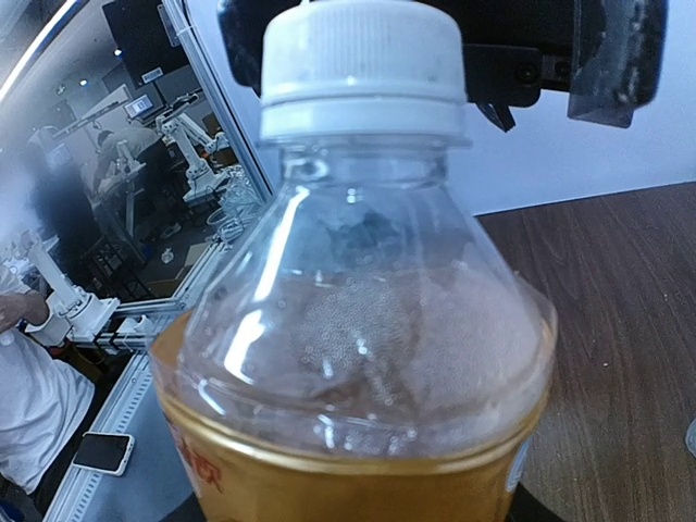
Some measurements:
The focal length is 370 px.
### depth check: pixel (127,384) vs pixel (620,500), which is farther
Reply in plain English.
I'd go with pixel (127,384).

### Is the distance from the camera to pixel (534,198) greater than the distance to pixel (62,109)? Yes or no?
No

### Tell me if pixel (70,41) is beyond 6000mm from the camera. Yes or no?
No

